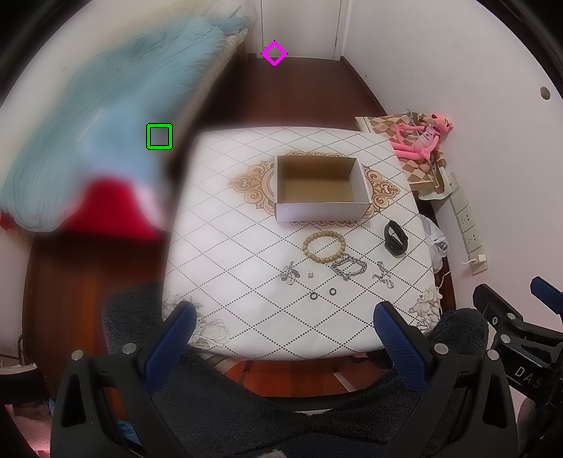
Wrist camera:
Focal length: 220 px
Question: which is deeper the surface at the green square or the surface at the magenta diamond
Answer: the surface at the magenta diamond

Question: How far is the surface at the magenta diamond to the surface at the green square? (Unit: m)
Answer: 2.201 m

